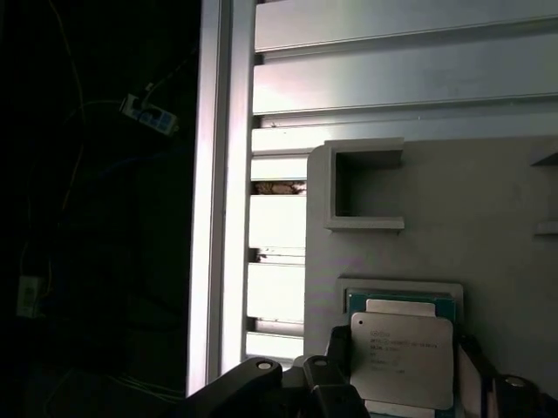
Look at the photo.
Checking: how far is the grey fixture plate seen at (488, 219) from my camera right now in m?

0.153 metres

Give the depth of pixel (432, 207) relative to the camera. (in m)

0.161 metres

Give me the depth of pixel (32, 381). (in m)

1.138 metres

Tell me if pixel (380, 32) is nearer to the camera than 0.4 metres. Answer yes or no.

yes

How big is the depth gap between pixel (231, 287) and pixel (512, 155) in m?

0.039 metres

How far is the grey fixture plate seen at (488, 219) to pixel (330, 313) in m?

0.085 metres

What's the straight distance from pixel (380, 32) over to pixel (231, 287) in m?

0.158 metres

